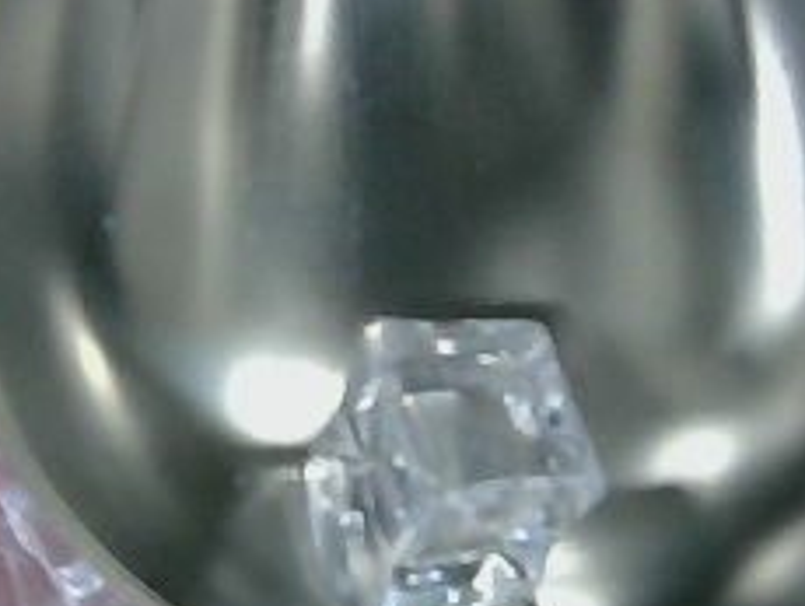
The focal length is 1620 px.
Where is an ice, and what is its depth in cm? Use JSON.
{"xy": [453, 464], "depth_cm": 14.4}
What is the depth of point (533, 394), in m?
0.149
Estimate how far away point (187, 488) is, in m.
0.147
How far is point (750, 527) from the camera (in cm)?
14.7
